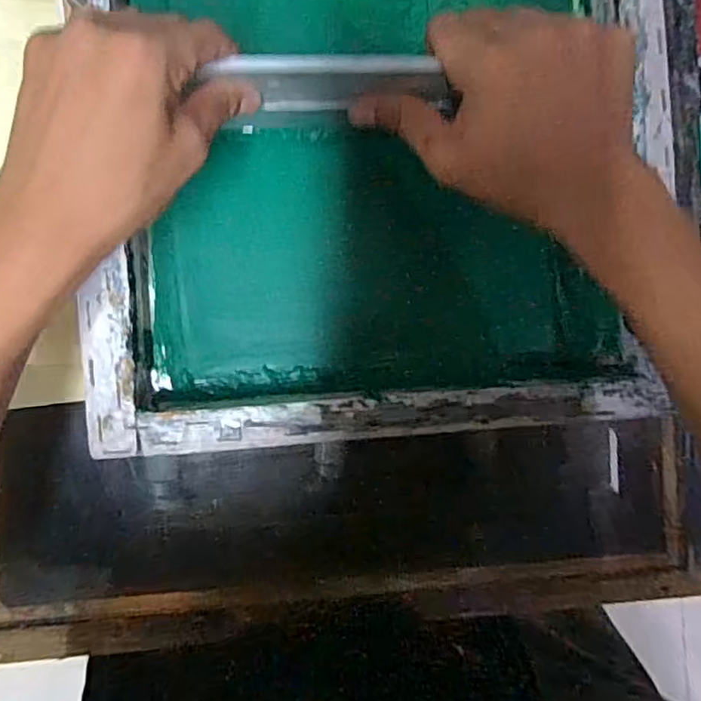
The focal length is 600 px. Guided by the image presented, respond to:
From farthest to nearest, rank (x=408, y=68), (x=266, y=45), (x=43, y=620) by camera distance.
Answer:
1. (x=43, y=620)
2. (x=266, y=45)
3. (x=408, y=68)

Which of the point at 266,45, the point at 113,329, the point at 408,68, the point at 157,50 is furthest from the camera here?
the point at 266,45

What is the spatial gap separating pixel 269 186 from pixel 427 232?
102 millimetres

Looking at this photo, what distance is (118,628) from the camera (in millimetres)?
404

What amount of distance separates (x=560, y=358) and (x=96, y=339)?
269mm

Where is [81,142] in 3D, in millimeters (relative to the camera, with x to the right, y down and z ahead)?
(-103, -80, 214)

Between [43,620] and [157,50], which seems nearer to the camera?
[157,50]

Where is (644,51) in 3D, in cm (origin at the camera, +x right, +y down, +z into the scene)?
(17.8, -18.4, 35.6)

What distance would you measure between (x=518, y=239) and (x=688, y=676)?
152.4 centimetres

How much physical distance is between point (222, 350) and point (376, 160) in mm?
152

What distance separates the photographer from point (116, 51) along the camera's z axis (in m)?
0.209

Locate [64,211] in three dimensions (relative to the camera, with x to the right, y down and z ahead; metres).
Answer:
(-0.111, -0.055, 0.220)

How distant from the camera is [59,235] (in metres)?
0.221

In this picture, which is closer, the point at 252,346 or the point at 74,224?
the point at 74,224

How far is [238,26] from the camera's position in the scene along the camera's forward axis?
1.137 feet

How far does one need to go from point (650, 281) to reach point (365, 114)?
0.159 m

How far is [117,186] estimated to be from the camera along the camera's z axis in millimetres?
224

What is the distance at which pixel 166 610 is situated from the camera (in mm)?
415

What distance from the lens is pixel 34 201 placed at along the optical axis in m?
0.219

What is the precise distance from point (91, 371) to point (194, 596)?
18.0 centimetres

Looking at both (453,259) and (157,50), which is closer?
(157,50)

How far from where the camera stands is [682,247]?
28.4 cm

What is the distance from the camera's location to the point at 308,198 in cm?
36.6
